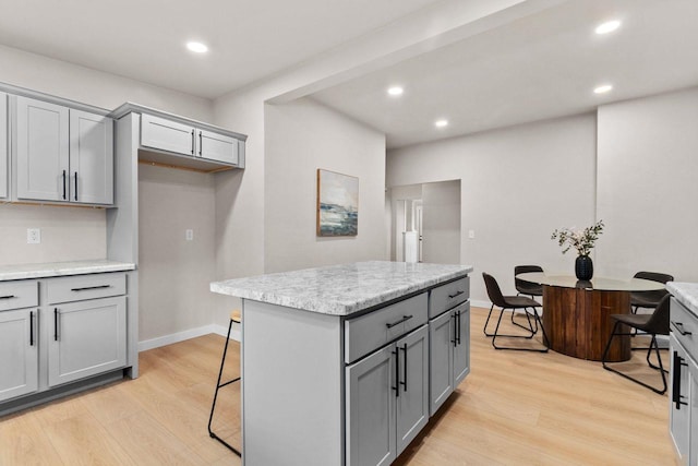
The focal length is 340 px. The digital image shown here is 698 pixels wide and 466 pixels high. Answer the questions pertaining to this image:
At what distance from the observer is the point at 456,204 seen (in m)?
6.26

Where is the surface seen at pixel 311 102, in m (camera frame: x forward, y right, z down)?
(4.07, -0.45, -1.55)

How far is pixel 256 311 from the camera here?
1624mm

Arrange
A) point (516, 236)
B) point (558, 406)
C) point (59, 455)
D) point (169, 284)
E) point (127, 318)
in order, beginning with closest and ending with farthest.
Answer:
1. point (59, 455)
2. point (558, 406)
3. point (127, 318)
4. point (169, 284)
5. point (516, 236)

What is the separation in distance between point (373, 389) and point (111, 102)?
3.58 m

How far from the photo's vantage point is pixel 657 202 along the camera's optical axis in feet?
12.6

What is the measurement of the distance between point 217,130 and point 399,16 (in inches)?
80.0

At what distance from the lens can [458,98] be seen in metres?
4.05

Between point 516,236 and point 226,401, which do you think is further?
point 516,236

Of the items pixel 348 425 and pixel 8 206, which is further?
pixel 8 206

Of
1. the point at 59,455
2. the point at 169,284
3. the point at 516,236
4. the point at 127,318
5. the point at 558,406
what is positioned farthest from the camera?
the point at 516,236

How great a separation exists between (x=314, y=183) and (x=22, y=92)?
8.49ft

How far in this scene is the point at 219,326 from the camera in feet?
13.2

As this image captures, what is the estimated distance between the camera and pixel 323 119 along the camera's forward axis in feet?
14.0

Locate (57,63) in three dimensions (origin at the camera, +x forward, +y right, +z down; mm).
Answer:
(3008, -2559, -1483)

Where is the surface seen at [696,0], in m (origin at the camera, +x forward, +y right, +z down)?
(2.30, 2.33, -1.56)

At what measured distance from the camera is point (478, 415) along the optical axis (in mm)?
2279

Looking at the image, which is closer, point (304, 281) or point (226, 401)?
point (304, 281)

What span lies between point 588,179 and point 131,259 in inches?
211

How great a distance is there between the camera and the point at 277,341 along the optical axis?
1537 millimetres

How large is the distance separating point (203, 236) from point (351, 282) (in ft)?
8.94

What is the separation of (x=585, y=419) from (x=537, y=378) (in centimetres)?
63

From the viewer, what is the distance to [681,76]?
344 cm
